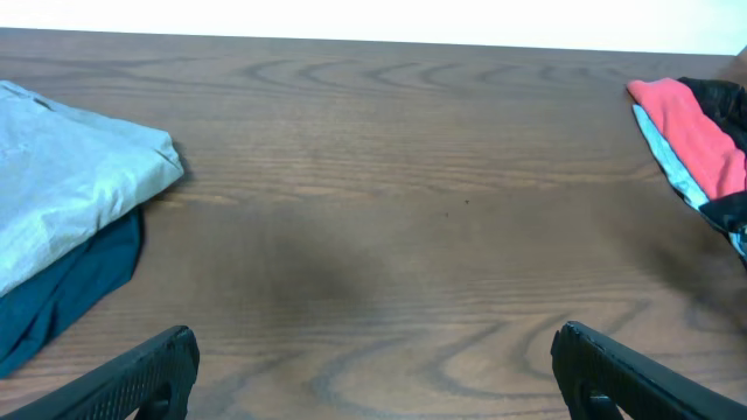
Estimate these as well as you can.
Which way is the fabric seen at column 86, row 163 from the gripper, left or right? Easy: left.
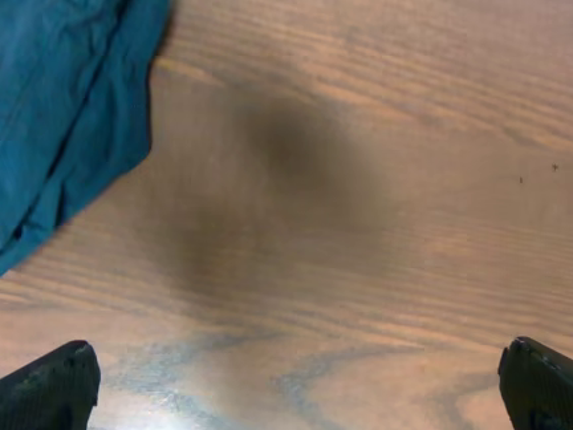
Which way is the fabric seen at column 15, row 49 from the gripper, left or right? Easy: left.
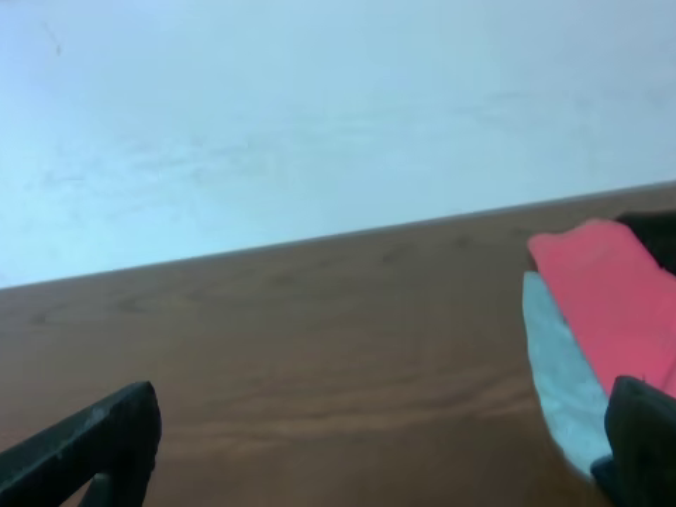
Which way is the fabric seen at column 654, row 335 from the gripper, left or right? Easy: right.
